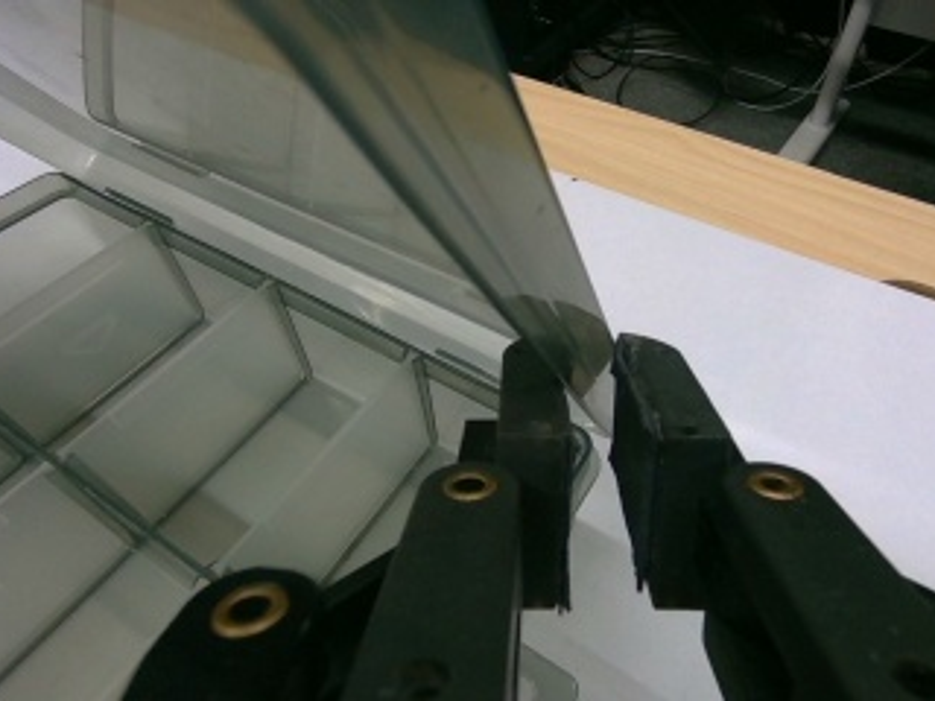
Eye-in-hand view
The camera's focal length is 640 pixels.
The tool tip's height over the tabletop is 6.9 cm.
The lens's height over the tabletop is 16.0 cm.
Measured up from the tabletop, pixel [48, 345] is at 2.8 cm.
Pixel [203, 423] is 1.8 cm above the tabletop.
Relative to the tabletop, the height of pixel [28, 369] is 2.5 cm.
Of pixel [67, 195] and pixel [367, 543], pixel [67, 195] is higher.
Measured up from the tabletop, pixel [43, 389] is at 1.7 cm.
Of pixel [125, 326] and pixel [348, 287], pixel [125, 326] is lower.
